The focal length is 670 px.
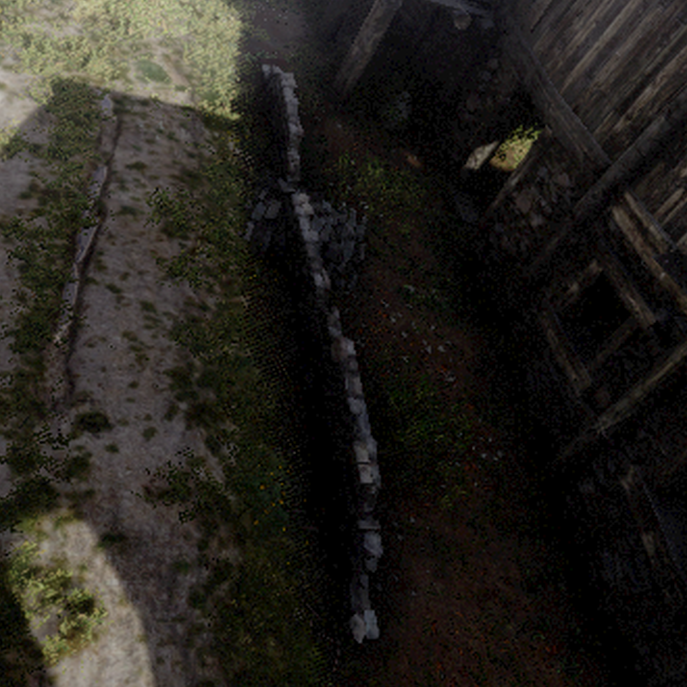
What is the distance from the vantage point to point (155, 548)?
250 inches

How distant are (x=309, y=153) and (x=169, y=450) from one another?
6.23 metres

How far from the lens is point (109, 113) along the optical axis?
9.62m

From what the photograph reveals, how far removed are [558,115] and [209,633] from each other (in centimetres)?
826

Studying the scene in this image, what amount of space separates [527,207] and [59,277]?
6.81 m

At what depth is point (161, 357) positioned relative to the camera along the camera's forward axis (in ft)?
24.8

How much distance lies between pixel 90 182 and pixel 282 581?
5.65m

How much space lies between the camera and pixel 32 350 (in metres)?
6.94

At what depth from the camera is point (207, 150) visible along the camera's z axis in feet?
33.0

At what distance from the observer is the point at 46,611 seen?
571 cm

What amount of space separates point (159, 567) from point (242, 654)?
1.04 metres

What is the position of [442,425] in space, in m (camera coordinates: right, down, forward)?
(1.09, 0.89, 8.07)

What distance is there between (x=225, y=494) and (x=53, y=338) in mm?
2518

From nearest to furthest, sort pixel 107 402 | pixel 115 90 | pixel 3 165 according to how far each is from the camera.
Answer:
pixel 107 402, pixel 3 165, pixel 115 90

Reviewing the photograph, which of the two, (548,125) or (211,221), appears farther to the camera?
(548,125)

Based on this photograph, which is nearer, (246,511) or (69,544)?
(69,544)

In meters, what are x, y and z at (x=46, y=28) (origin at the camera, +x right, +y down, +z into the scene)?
(-5.02, -5.31, 10.16)

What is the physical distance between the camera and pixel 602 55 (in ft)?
30.7

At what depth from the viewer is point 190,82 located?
1086cm

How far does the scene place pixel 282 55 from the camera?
42.1 ft

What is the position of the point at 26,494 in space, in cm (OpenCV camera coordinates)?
(-294, 135, 610)

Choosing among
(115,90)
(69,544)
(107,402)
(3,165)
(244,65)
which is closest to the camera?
(69,544)
